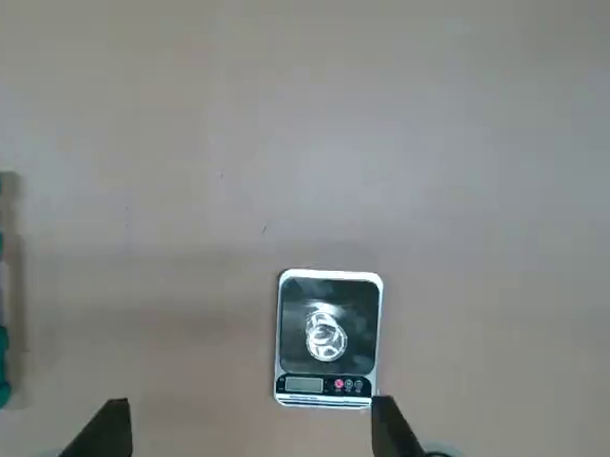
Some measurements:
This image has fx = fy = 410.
The scale at (329, 316) is located 0.429 m from the end effector's fingertips.
